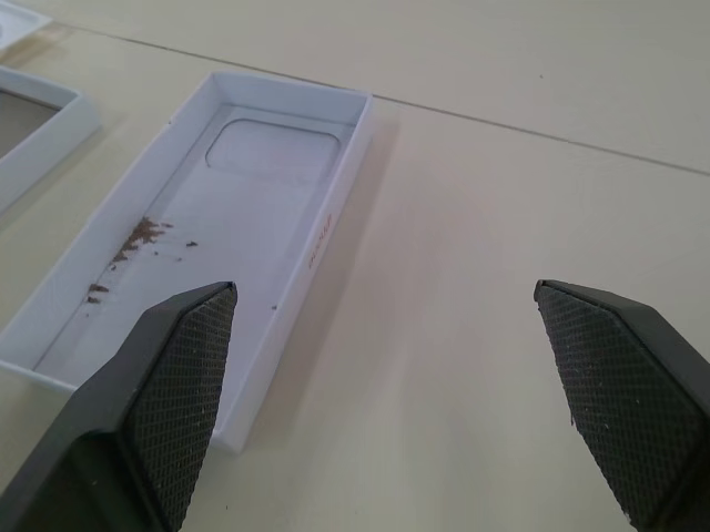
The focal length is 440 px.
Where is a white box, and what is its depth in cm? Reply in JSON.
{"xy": [245, 177], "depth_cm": 24.6}
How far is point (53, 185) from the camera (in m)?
0.250
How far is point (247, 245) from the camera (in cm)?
21.8
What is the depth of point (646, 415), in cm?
6.6
